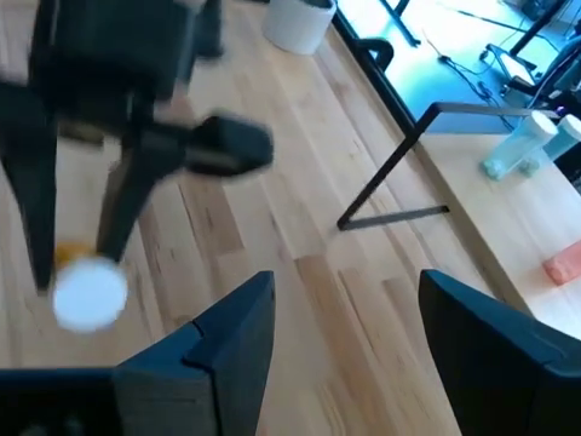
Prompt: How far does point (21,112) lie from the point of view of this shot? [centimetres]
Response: The depth is 16.3 cm.

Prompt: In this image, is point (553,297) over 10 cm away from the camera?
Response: yes

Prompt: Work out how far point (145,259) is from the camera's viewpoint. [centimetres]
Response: It's about 33.5 cm away.

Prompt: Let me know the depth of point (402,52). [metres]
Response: It's roughly 2.897 m from the lens.

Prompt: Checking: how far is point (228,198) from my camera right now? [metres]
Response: Roughly 0.404 m.

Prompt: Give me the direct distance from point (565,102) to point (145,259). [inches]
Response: It comes to 118.8 in.

